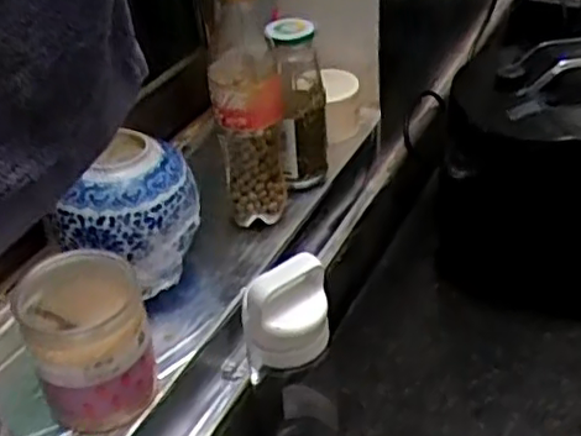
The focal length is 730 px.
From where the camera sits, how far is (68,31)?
25.8 centimetres

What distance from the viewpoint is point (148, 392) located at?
53.8 cm

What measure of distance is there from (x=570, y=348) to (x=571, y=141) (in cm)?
22.3

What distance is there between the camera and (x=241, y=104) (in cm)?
61.0

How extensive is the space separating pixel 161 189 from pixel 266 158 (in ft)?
0.385

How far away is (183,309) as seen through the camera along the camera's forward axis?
628 millimetres

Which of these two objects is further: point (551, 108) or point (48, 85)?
point (551, 108)

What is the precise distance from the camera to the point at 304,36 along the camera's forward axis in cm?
67.3

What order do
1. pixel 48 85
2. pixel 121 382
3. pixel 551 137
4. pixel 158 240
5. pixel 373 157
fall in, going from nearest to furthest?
1. pixel 48 85
2. pixel 121 382
3. pixel 158 240
4. pixel 551 137
5. pixel 373 157

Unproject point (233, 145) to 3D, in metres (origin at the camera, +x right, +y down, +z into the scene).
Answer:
(-0.051, -0.064, 0.643)

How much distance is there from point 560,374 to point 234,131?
0.409m

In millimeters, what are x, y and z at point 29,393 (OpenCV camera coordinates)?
(-200, 134, 563)

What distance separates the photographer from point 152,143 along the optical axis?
23.91 inches

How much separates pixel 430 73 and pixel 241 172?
29.38 inches

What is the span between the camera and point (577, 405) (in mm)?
713

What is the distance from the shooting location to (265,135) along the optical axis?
645mm

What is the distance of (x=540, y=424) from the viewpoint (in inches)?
27.50

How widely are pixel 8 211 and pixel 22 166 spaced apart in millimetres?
17

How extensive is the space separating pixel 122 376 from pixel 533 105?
0.477m

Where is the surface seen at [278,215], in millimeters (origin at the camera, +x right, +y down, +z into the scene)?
(-11, -2, 709)

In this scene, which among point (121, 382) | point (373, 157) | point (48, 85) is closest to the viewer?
point (48, 85)

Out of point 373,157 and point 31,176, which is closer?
point 31,176
